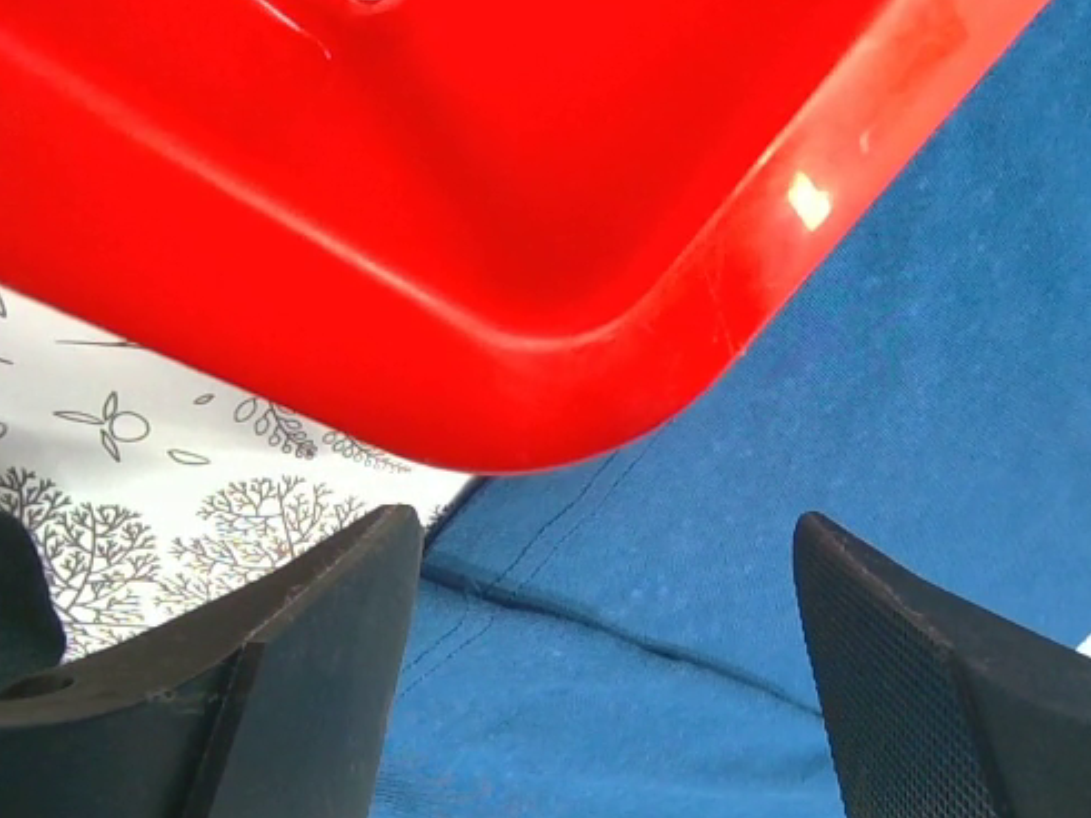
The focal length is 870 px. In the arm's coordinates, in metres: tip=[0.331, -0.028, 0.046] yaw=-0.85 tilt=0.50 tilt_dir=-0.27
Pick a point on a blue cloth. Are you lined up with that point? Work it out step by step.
Blue cloth: at (1056, 367)
Going straight down, the gripper lands at: (539, 434)
Offset right in the picture ≈ 0.140 m
Offset up in the picture ≈ -0.016 m (measured in the arm's xy plane; from this camera angle, the point appears above the landing spot)
Picture right, in the arm's axes = (cos(yaw), sin(yaw)) = (cos(-0.85), sin(-0.85)) = (0.660, -0.751)
Picture up, in the arm's axes = (-sin(yaw), cos(yaw)) = (0.751, 0.660)
Move = offset right · picture right + offset up · picture up = 0.140 · (0.660, -0.751) + (-0.016) · (0.751, 0.660) = (0.080, -0.116) m
Goal = tip + move = (0.331, -0.028) + (0.080, -0.116) = (0.411, -0.144) m
Length of the move = √(0.080² + (-0.116)²) = 0.141 m
Lined up (within 0.02 m)? 0.141 ≥ 0.02, so no
